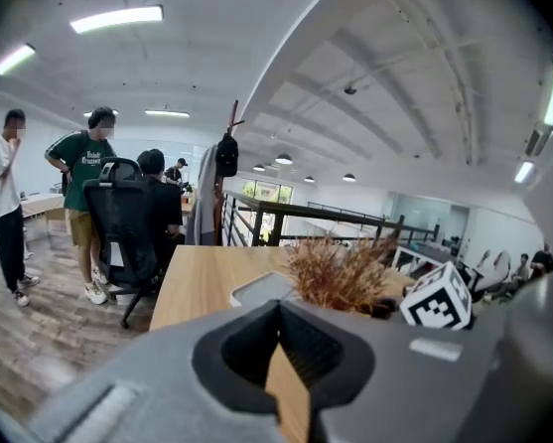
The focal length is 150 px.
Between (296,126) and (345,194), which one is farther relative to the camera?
(345,194)

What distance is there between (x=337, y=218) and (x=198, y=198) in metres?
1.13

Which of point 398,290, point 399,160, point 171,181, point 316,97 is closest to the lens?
point 398,290

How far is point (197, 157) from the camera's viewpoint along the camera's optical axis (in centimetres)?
453.8

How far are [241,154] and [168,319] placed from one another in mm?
7276

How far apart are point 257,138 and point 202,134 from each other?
7.526 ft

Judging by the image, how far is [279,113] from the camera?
160.43 inches

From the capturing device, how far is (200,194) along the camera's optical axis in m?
0.96

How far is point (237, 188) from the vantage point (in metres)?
6.96

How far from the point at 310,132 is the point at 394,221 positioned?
5.26 meters

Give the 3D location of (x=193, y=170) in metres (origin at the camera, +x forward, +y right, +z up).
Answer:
(4.625, -2.858, 1.788)

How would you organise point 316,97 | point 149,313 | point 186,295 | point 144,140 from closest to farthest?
point 186,295, point 149,313, point 316,97, point 144,140

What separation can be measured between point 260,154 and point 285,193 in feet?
7.08

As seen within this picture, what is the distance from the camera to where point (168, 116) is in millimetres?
3560

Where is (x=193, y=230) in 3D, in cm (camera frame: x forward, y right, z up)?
(96.2, -58.4, -6.3)

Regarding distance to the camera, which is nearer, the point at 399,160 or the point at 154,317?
the point at 154,317

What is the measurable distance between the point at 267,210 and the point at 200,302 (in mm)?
717

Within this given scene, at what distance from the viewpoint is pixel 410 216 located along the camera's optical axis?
5.29 m

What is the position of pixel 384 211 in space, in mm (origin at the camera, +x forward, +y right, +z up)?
(5836, 4786, 494)

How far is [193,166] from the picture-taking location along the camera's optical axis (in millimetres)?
4578

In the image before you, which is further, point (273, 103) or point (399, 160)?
point (399, 160)

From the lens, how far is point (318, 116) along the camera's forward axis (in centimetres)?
399.4

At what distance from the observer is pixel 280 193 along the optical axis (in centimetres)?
701.6
